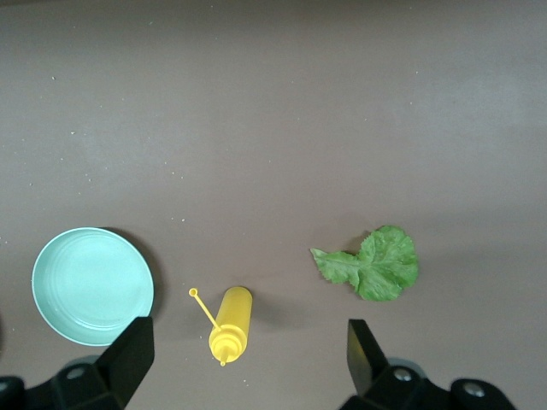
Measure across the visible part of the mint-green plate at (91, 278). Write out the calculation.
Real size ~ 19.4 cm
Edges: (44, 319), (136, 249)
Apparent size = sqrt((136 - 44)**2 + (319 - 249)**2) = 116 px
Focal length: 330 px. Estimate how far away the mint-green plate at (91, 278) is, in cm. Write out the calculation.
Distance = focal length * real size / apparent size = 330 * 19.4 / 116 = 55.2 cm
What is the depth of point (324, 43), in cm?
49.5
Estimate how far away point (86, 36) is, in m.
0.51
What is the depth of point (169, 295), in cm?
55.2
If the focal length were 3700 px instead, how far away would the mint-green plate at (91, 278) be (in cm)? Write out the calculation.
Distance = focal length * real size / apparent size = 3700 * 19.4 / 116 = 618.8 cm
